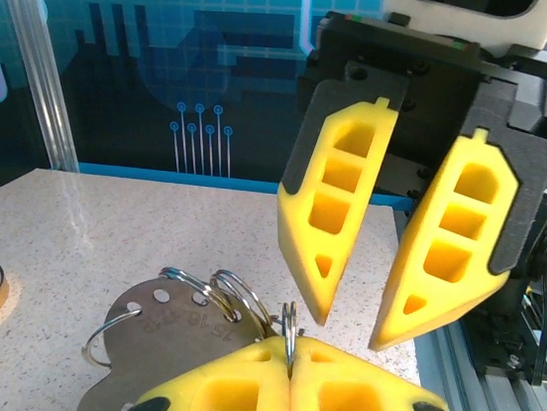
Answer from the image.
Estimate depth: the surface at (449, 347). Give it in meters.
0.39 meters
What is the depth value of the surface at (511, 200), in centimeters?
10 centimeters
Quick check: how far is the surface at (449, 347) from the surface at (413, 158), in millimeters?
321 millimeters
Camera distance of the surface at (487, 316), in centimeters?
41 centimeters
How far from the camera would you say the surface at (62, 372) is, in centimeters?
36 centimeters
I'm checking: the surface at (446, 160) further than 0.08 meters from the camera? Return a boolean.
true
